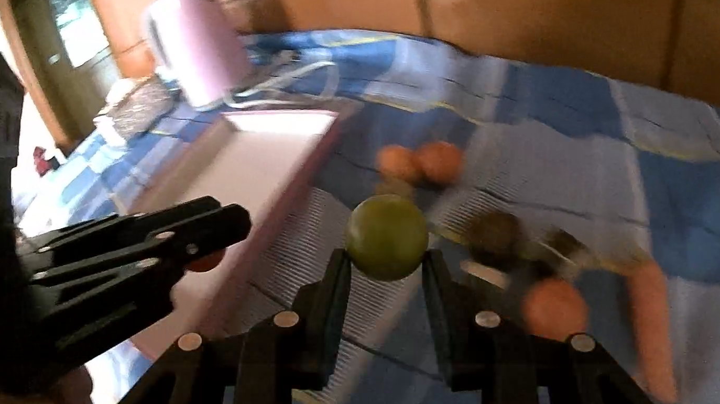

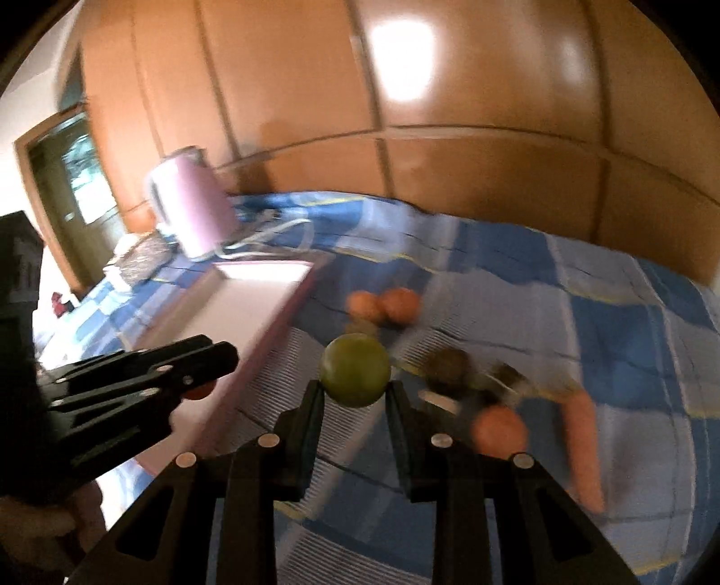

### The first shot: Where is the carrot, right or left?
Right.

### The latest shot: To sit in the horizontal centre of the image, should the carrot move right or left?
Left.

